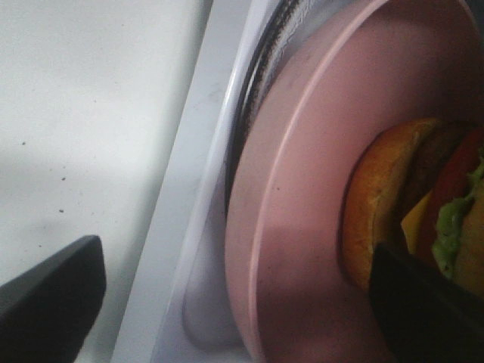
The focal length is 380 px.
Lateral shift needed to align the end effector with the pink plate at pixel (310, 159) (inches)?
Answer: 1.4 in right.
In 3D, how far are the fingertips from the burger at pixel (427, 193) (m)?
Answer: 0.102 m.
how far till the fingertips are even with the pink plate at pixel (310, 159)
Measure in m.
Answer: 0.072 m.
